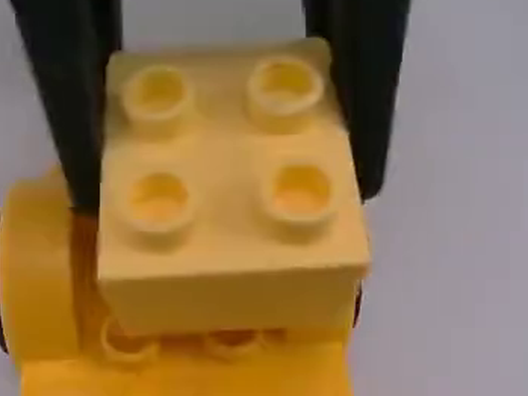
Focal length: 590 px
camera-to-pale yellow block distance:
7.1 centimetres.
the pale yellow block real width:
3.2 centimetres.
